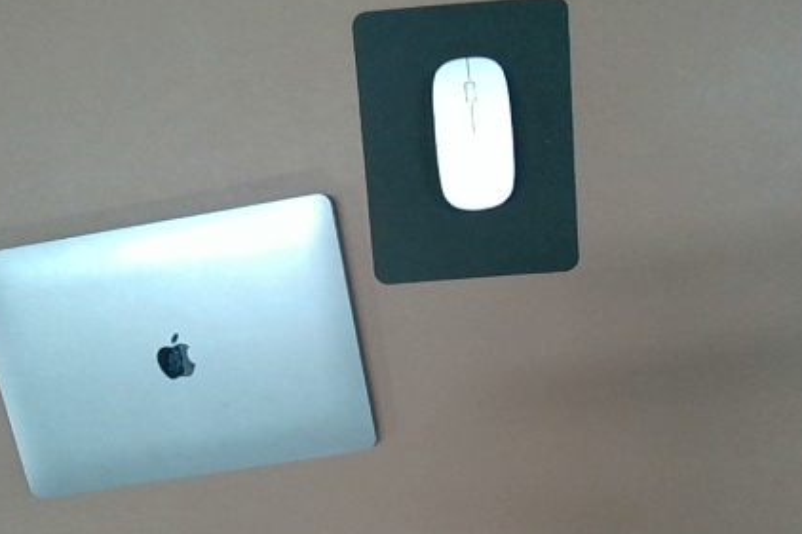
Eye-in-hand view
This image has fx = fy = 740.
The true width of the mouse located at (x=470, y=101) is 0.06 m.
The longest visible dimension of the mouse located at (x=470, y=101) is 0.11 m.
